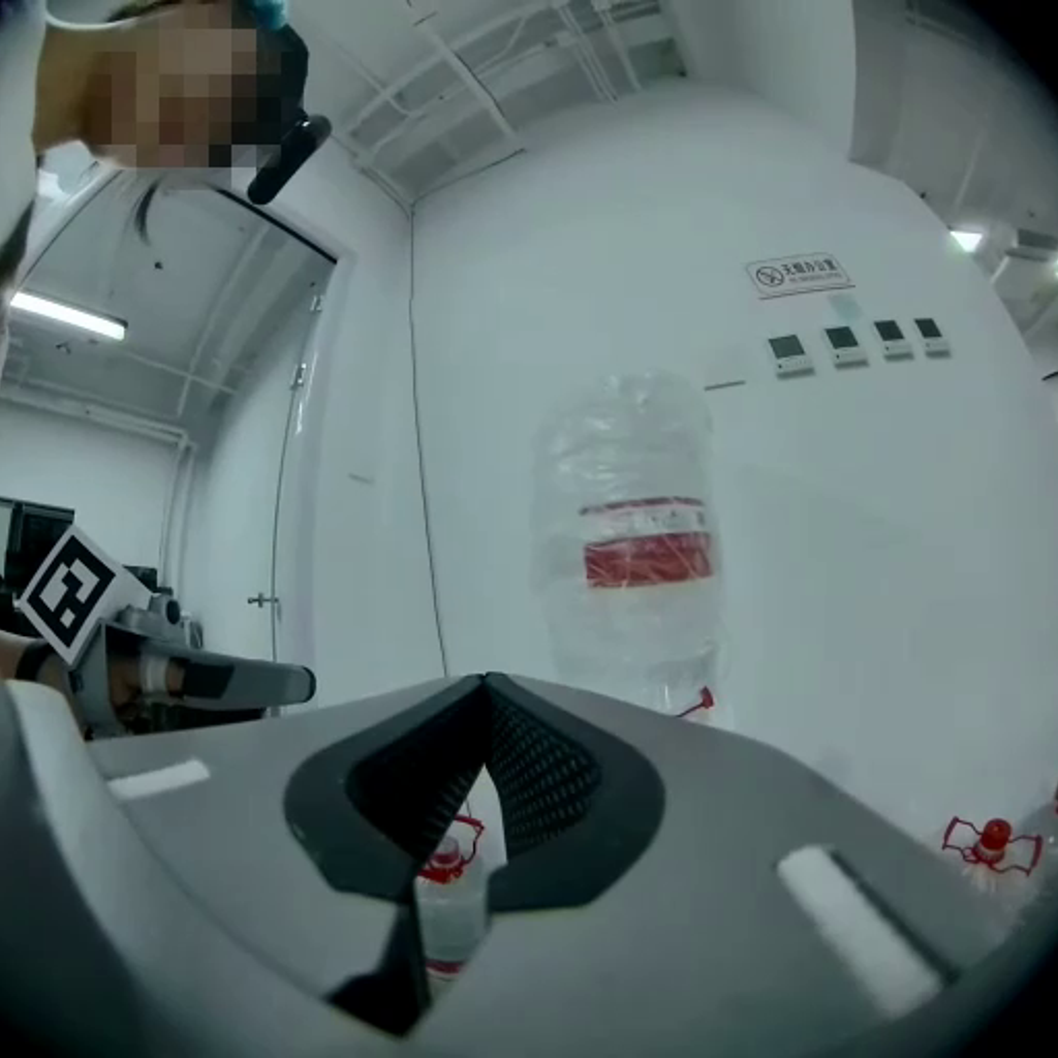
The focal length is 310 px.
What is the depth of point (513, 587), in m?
0.69
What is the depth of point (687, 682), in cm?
33.0
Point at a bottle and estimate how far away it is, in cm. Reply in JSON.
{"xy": [623, 509], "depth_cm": 35.2}
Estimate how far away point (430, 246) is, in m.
1.12
